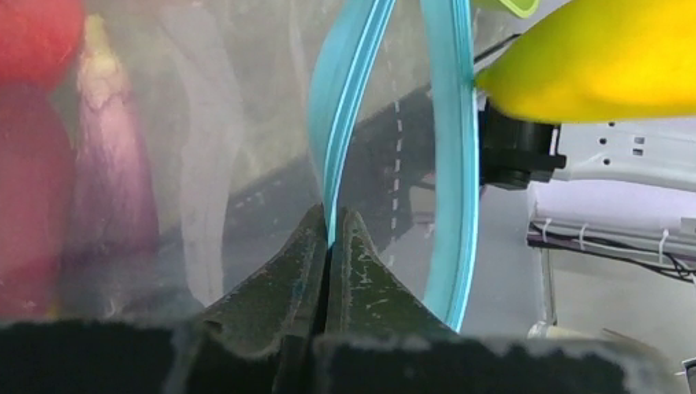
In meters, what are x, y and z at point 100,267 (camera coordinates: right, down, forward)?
(-0.140, 0.039, 0.342)

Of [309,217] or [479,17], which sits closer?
[309,217]

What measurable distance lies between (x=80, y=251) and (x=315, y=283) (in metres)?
0.274

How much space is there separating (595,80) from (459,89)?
4.4 centimetres

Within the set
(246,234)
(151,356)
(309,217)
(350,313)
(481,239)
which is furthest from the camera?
(481,239)

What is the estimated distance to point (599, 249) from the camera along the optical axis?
0.839m

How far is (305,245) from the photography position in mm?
113

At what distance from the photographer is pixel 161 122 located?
373 millimetres

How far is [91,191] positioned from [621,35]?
29.8 centimetres

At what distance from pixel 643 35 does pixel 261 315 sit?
0.273ft

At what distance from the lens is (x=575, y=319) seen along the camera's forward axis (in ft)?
3.436

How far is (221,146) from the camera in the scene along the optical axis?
0.416 m

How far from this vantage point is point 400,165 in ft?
1.818

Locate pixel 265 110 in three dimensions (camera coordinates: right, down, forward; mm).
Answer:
(-61, -65, 440)

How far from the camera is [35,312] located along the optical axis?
1.040 ft

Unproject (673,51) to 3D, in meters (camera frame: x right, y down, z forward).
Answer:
(0.059, -0.026, 0.103)

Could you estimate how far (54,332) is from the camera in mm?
35

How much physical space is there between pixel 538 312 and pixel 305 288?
94.8 cm

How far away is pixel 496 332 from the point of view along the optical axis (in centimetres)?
84.2

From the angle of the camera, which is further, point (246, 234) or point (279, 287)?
point (246, 234)

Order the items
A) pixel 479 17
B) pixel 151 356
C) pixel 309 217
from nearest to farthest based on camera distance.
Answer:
pixel 151 356 → pixel 309 217 → pixel 479 17

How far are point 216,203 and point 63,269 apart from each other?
114mm

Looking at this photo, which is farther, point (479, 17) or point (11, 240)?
point (479, 17)
